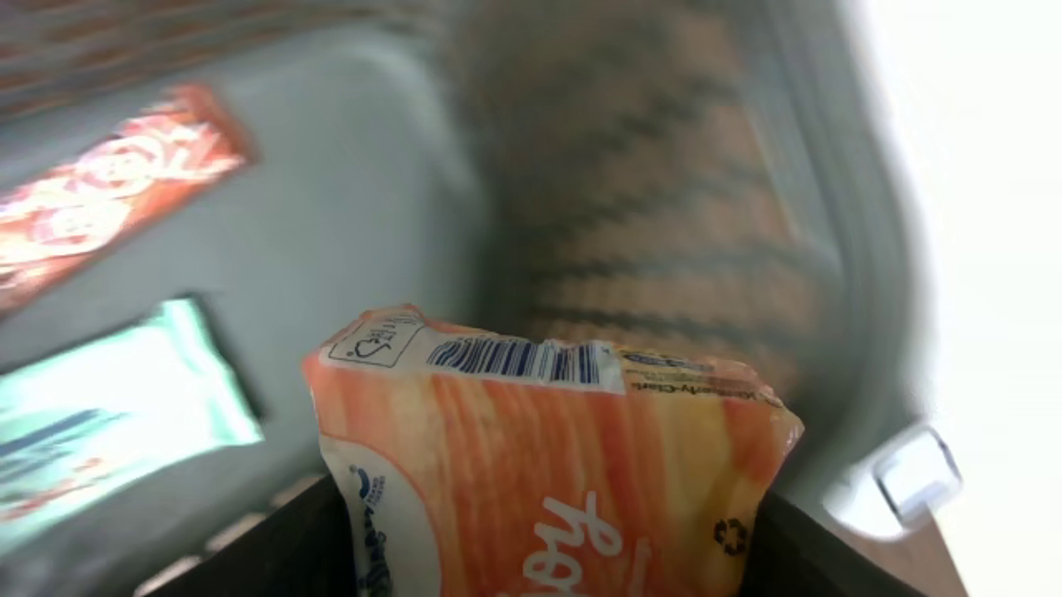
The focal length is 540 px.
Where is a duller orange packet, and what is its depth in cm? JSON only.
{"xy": [555, 466], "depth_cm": 7.4}
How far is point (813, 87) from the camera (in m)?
0.178
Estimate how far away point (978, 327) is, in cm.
50.5
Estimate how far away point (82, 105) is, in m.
0.270
